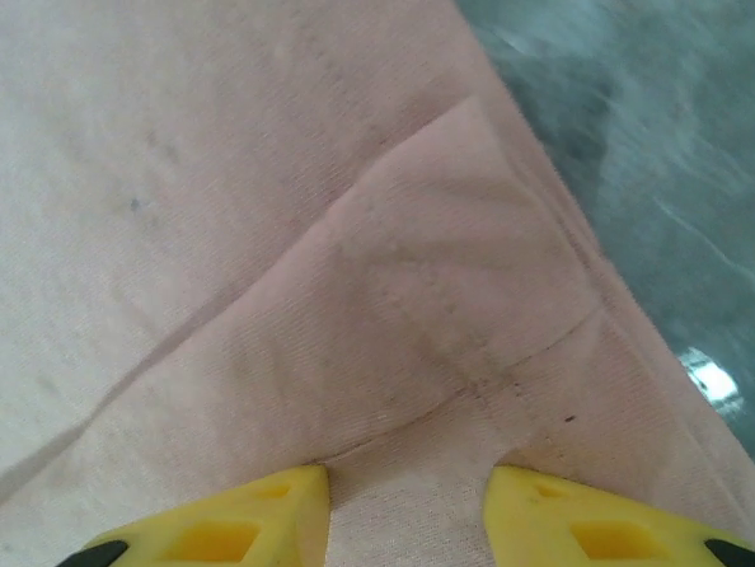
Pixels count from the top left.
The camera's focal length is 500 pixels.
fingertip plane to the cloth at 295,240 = 0.011 m
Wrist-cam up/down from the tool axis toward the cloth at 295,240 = up
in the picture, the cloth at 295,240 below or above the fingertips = above
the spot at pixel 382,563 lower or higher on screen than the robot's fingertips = lower
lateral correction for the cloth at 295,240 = left
